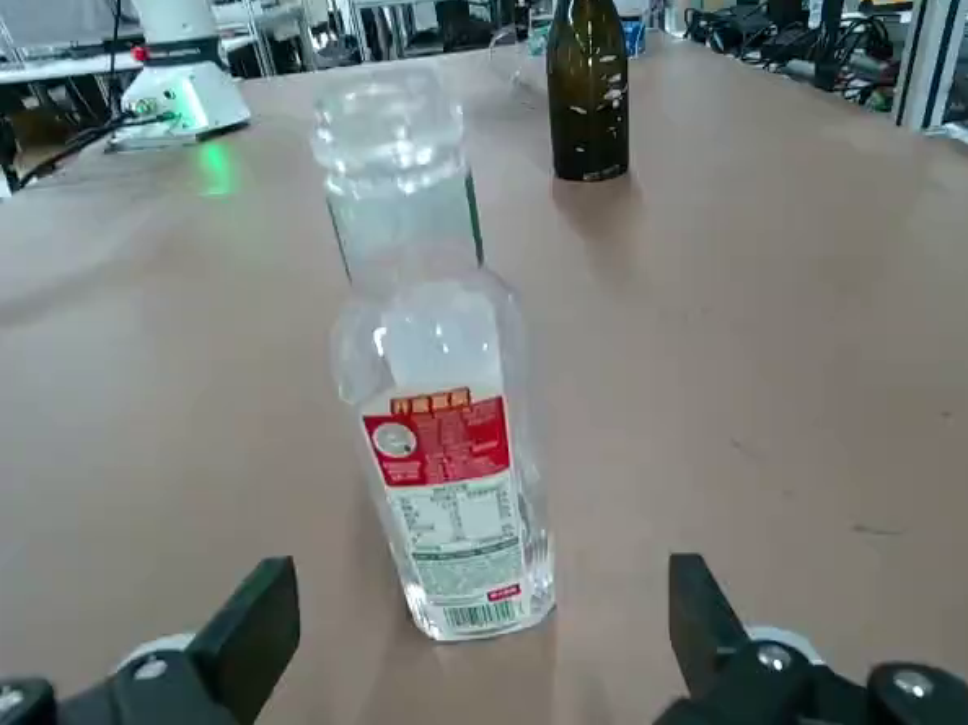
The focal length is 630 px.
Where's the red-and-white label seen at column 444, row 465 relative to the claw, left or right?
left

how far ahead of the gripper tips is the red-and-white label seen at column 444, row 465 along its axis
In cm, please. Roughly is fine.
about 4cm

